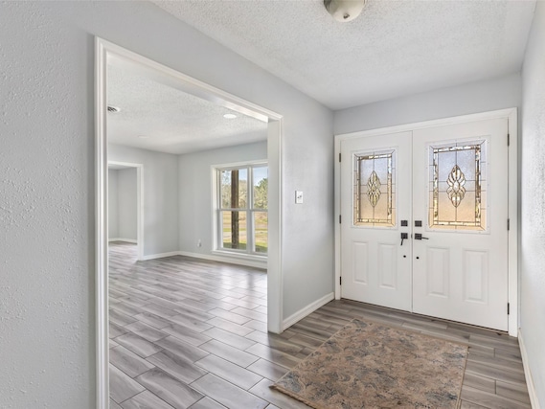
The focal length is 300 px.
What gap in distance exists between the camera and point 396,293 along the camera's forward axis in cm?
357

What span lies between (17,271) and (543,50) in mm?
2899

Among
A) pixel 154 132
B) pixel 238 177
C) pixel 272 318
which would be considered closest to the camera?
pixel 272 318

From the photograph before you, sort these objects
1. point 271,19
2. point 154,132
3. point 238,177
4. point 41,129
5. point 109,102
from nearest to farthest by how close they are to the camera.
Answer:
1. point 41,129
2. point 271,19
3. point 109,102
4. point 154,132
5. point 238,177

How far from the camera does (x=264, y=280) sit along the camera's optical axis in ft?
16.6

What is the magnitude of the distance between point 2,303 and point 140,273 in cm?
450

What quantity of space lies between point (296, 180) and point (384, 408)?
2100mm

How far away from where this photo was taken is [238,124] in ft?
15.5

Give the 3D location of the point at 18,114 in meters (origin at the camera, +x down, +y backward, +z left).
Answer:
(-0.40, -1.31, 1.12)

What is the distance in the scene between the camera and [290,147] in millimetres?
3147

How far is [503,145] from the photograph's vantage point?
2944mm

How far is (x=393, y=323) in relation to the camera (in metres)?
3.19

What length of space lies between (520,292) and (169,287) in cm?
427

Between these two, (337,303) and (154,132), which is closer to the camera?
(337,303)

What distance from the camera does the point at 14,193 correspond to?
1309mm

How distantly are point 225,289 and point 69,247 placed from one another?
3196 mm

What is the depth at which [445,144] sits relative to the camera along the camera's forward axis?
3235 mm

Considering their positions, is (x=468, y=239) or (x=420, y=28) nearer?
(x=420, y=28)

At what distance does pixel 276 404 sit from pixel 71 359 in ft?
4.02

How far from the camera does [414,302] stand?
3.45 metres

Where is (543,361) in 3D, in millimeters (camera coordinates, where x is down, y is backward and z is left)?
(850, -1640, -1466)

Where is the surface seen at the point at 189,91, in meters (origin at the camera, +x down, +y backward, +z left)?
(-0.81, -2.15, 0.60)
